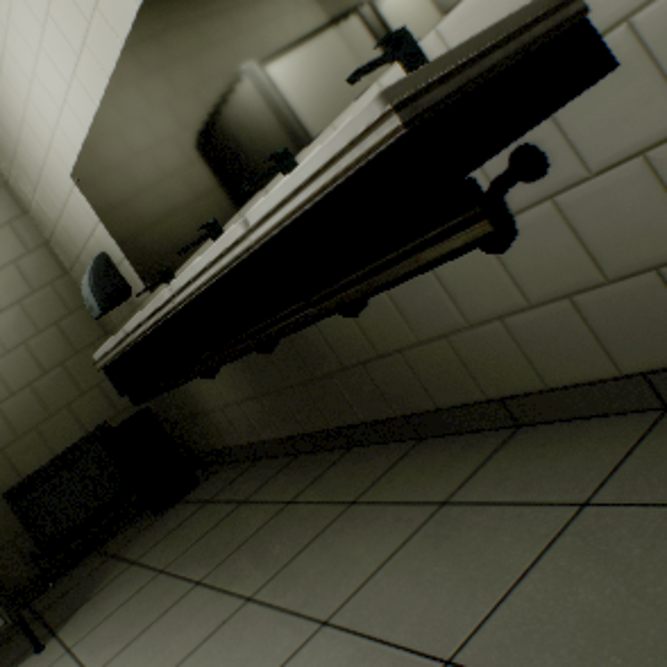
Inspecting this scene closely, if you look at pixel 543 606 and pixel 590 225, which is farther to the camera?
pixel 590 225

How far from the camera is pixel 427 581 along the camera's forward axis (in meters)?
1.84

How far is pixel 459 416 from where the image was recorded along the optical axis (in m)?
2.57

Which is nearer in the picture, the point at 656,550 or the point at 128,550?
the point at 656,550

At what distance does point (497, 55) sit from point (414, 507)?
1371mm

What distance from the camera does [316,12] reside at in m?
2.02

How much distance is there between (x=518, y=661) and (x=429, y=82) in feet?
3.43

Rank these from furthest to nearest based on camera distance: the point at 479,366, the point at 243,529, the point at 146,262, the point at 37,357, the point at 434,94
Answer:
the point at 37,357, the point at 146,262, the point at 243,529, the point at 479,366, the point at 434,94

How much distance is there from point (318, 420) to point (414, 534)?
1.28 metres

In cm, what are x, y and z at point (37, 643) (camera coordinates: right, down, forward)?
(-135, 141, 315)

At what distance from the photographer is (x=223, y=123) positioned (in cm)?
260

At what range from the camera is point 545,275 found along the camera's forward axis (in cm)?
201

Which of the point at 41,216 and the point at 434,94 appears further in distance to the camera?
the point at 41,216

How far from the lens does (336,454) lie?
3.27 m

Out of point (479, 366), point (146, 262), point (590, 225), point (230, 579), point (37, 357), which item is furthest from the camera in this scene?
point (37, 357)

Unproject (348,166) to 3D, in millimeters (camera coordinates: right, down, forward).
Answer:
(17, -318, 1395)

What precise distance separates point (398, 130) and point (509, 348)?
3.73ft

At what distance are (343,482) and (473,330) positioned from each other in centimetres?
90

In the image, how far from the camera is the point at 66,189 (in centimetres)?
397

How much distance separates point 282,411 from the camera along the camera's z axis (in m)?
3.57

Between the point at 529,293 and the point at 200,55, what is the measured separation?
1.36m

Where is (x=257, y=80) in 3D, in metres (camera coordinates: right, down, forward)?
(-0.26, -0.83, 2.34)

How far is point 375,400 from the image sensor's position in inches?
115
